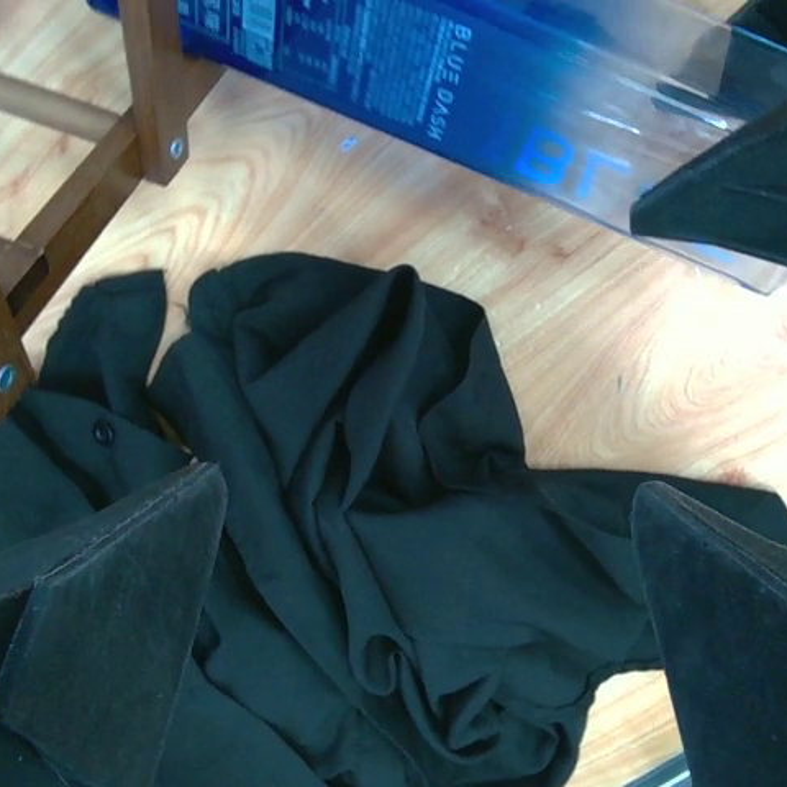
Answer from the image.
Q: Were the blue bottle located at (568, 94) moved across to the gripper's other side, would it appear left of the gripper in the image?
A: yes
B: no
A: A
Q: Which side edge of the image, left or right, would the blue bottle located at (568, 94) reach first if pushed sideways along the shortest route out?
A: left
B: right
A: B
